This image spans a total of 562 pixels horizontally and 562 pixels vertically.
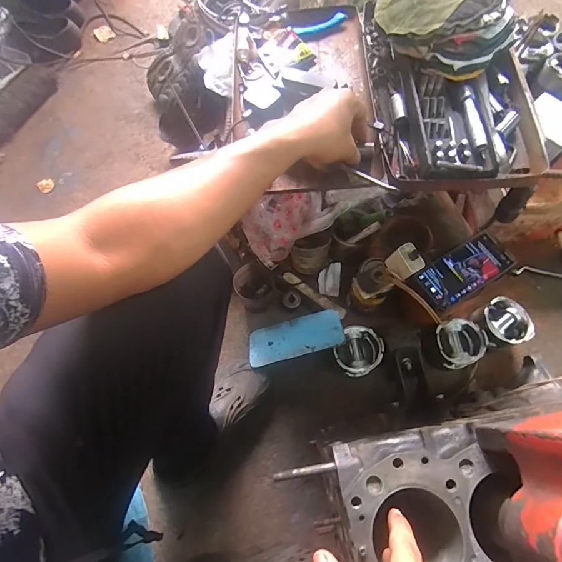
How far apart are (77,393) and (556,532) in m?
0.431

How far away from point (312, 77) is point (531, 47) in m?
0.815

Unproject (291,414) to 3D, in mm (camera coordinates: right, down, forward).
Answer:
(21, 263, 695)

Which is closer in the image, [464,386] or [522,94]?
[522,94]

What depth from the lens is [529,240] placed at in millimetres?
843

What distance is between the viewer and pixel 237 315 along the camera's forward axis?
0.783 meters

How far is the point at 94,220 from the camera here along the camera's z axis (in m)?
0.295

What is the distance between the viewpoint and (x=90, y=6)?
1214 mm

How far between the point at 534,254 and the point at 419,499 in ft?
2.139

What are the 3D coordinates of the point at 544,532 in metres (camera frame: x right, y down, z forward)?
(0.202, 0.194, 0.263)

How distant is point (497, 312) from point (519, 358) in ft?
0.346

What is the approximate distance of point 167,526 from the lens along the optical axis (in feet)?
2.073

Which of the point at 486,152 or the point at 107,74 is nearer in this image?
the point at 486,152

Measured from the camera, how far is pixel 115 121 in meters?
1.035

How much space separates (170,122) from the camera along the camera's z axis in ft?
2.824

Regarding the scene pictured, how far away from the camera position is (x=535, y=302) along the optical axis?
0.774m

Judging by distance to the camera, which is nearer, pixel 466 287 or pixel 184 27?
pixel 466 287

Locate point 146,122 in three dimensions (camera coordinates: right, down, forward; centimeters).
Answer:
(-37.9, -44.8, 102.6)

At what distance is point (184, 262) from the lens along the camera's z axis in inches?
13.30

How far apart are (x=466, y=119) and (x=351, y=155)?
0.594ft

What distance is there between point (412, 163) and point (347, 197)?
10.86 inches

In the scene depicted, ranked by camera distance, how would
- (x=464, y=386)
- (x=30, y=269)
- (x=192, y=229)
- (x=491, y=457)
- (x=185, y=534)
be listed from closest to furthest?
(x=30, y=269) → (x=192, y=229) → (x=491, y=457) → (x=185, y=534) → (x=464, y=386)

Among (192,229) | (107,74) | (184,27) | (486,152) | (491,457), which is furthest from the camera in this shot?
(107,74)
